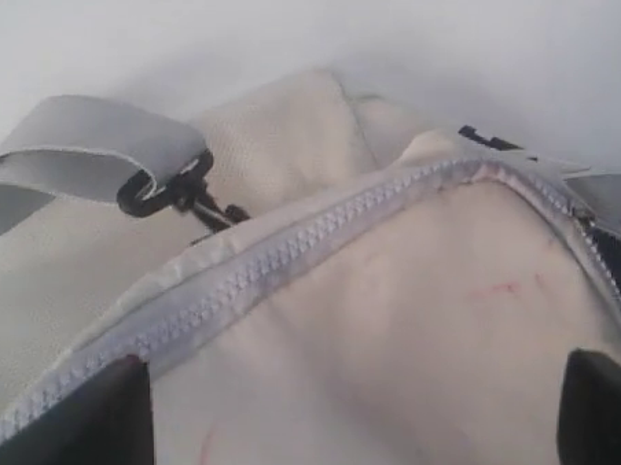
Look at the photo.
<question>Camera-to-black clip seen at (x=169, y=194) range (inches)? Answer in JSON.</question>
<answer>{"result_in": 10.4}</answer>
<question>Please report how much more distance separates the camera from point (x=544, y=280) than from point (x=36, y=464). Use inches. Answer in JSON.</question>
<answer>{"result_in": 5.7}</answer>
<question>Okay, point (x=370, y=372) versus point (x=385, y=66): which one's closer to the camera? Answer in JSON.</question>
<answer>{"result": "point (x=370, y=372)"}</answer>
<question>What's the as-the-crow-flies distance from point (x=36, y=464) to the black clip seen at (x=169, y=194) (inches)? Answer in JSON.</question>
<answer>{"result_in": 7.3}</answer>
